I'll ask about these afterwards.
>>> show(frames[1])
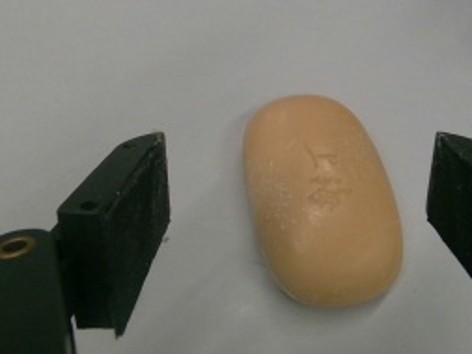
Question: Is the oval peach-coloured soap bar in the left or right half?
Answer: right

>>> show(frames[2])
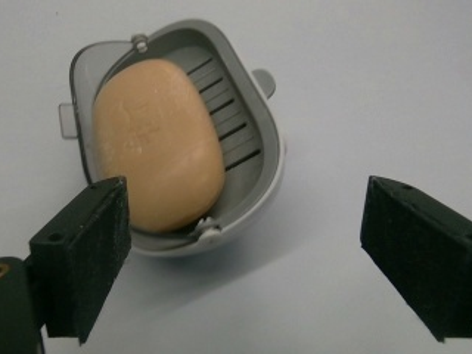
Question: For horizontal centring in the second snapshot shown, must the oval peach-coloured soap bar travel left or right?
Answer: right

